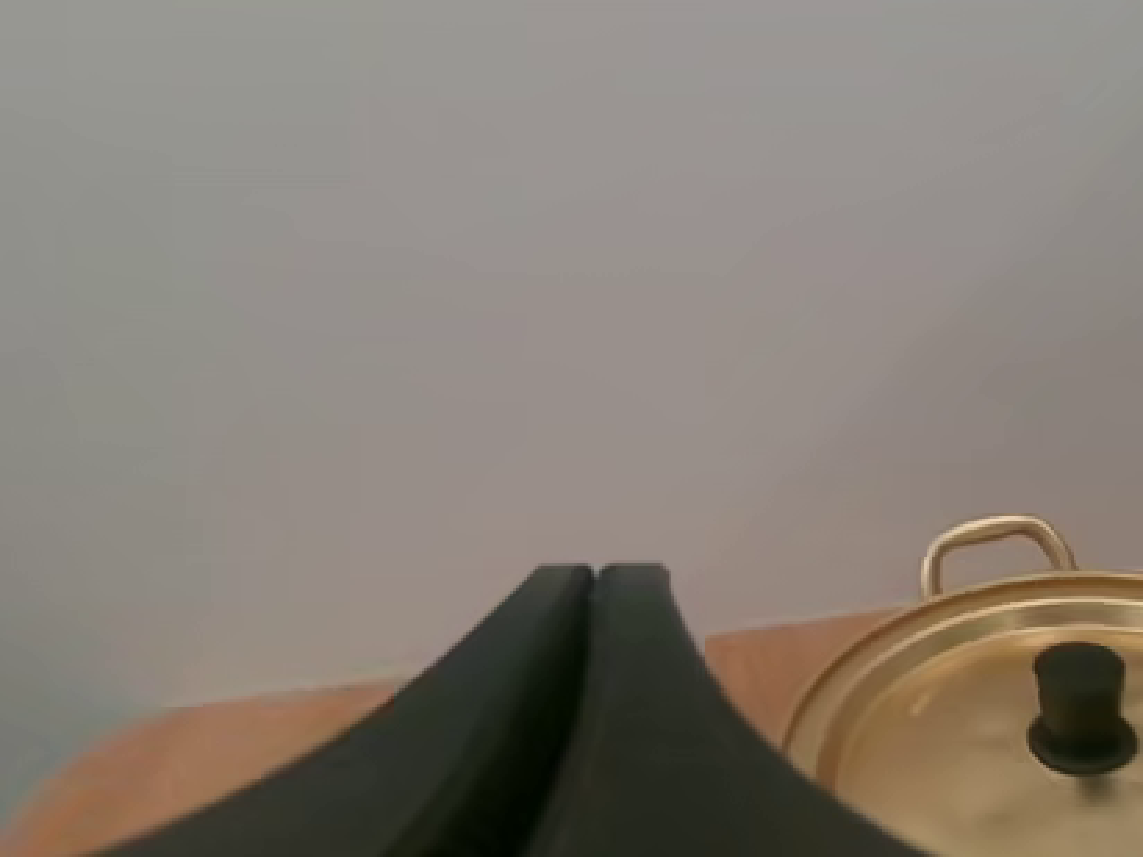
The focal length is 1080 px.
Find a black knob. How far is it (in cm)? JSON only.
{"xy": [1083, 739], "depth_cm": 27.7}
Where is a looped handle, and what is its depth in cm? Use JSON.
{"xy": [1011, 525], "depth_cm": 37.7}
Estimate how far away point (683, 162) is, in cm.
43.8
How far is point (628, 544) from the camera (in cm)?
50.1
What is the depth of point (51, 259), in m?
0.459
